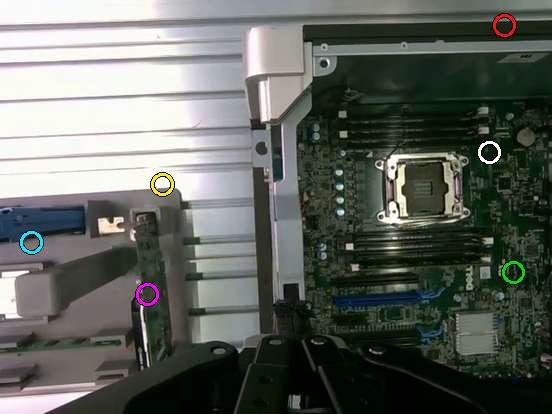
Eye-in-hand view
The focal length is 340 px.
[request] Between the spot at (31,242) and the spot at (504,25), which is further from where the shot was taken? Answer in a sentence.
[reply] Comparing the spot at (504,25) with the spot at (31,242), the object at greater depth is the spot at (31,242).
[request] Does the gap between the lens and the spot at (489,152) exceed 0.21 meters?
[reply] Yes
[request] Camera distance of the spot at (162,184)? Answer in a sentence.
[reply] The picture puts the spot at (162,184) at a depth of 0.372 meters.
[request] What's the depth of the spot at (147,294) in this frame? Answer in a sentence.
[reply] The camera is separated from the spot at (147,294) by 0.299 meters.
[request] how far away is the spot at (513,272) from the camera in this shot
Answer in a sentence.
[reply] The camera sees the spot at (513,272) at a depth of 0.368 meters.
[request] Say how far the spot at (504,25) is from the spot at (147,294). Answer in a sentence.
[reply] Measured point to point, the spot at (504,25) and the spot at (147,294) are 0.330 meters apart.
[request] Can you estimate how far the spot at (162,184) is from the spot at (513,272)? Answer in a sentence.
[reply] The spot at (513,272) and the spot at (162,184) are 0.397 meters apart.
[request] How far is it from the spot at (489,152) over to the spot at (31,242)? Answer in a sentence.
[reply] The straight-line distance between the spot at (489,152) and the spot at (31,242) is 0.504 meters.
